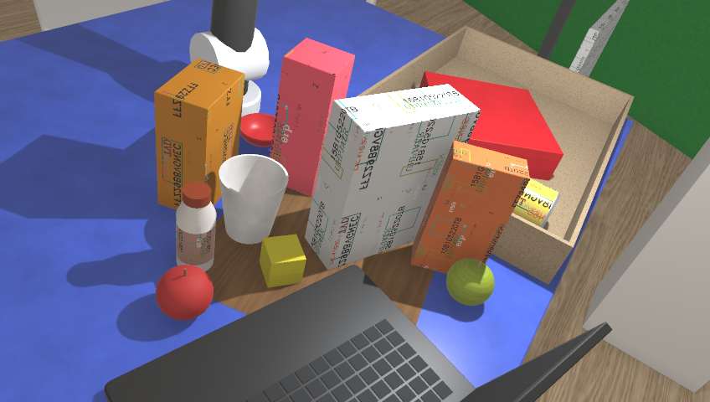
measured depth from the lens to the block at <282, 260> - 63 cm
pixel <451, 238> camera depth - 69 cm
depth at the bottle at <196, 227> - 59 cm
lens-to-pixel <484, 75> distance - 124 cm
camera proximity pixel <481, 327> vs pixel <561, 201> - Pixel <481, 327>
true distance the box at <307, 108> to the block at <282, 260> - 21 cm
